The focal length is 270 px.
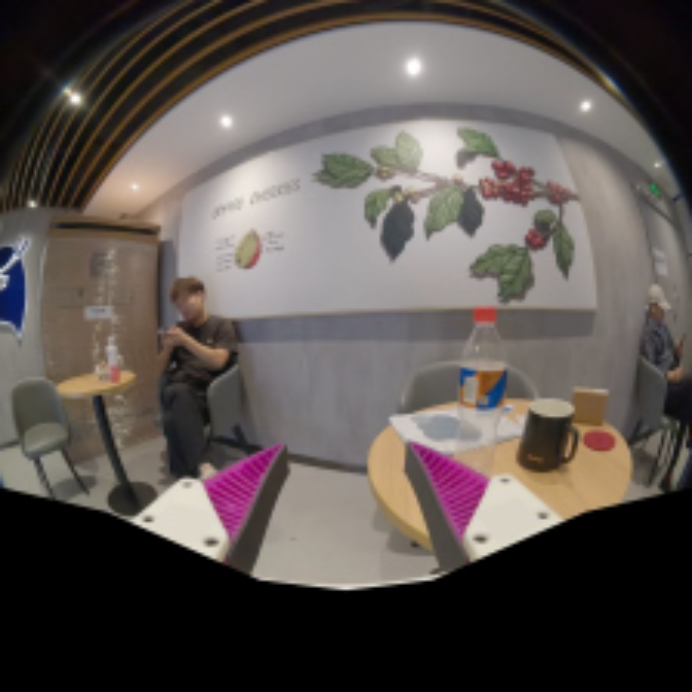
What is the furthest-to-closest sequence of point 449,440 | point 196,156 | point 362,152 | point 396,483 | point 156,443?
point 156,443
point 196,156
point 362,152
point 449,440
point 396,483

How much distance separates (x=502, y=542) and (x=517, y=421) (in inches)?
22.89

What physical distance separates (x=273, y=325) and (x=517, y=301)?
1469mm

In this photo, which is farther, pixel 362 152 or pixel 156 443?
pixel 156 443

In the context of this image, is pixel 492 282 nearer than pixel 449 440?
No

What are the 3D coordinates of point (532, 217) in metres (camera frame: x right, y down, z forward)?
(1.042, -0.708, 1.105)

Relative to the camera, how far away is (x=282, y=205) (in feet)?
5.019

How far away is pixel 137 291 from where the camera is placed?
1653 millimetres

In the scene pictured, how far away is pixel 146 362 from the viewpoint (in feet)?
5.938

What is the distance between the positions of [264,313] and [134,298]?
1182mm

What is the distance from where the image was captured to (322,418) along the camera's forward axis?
1.694m

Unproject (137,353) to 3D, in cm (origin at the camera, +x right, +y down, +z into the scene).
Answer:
(-170.1, 7.3, 170.7)

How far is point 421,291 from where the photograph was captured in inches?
53.82

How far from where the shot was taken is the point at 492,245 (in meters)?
1.213

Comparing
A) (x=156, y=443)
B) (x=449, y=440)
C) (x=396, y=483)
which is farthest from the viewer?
(x=156, y=443)

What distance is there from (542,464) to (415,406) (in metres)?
0.801

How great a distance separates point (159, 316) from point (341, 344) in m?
1.754

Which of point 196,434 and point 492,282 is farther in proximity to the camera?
point 492,282

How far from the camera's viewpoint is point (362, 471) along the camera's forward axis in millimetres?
1674

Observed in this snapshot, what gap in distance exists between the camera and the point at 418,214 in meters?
1.307

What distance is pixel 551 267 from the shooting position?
1.117 meters

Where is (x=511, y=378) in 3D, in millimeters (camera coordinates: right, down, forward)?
(790, 161, 1114)

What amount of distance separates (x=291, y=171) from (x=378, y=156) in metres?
0.571
